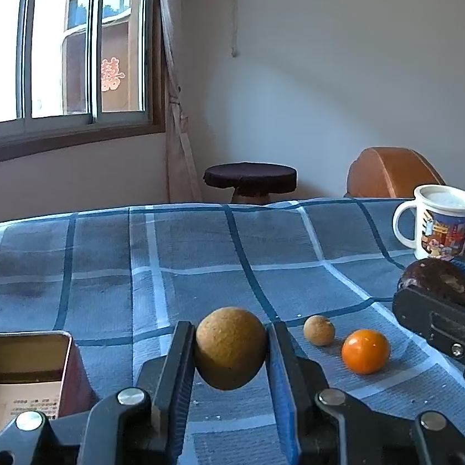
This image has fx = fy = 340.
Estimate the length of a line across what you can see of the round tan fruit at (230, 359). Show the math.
Real size ≈ 2.9 cm
Endpoints: (230, 306), (230, 390)
Apparent size = 390 − 306 = 84 px
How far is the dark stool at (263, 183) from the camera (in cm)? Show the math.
Real size ≈ 60.6 cm
Endpoints: (204, 183), (297, 183)
Apparent size = 297 − 204 = 93 px
Depth = focal length × real size ÷ apparent size = 340 × 60.6 ÷ 93 = 221.5 cm
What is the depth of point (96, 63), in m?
1.604
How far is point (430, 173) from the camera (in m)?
1.231
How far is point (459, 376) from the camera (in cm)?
20.6
